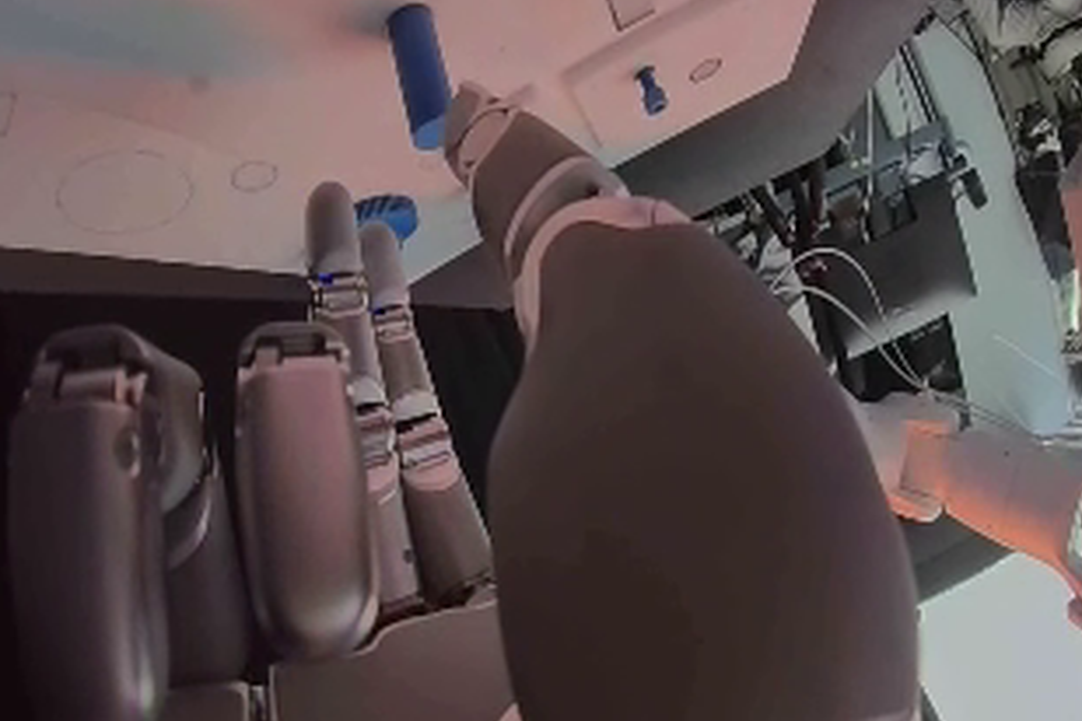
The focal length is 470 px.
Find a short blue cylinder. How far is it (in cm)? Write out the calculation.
Pixel: (414, 40)
Edge pixels: (406, 9), (438, 145)
Size in pixels = √((438 - 406)² + (145 - 9)²) = 140 px
Actual size ≈ 4.4 cm
Depth = focal length · actual size / size in pixels = 470 · 4.4 / 140 = 14.8 cm
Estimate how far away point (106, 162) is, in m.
0.148
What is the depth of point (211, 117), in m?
0.159
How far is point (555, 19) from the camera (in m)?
0.190
